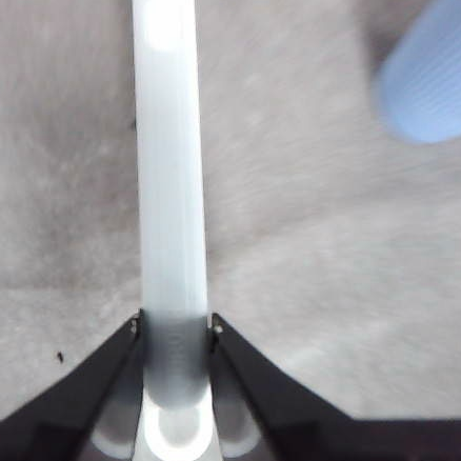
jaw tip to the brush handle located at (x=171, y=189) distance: 4.0 cm
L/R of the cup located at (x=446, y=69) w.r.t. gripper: right
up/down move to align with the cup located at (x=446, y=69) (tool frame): 6.5 cm up
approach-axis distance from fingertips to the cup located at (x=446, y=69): 10.8 cm
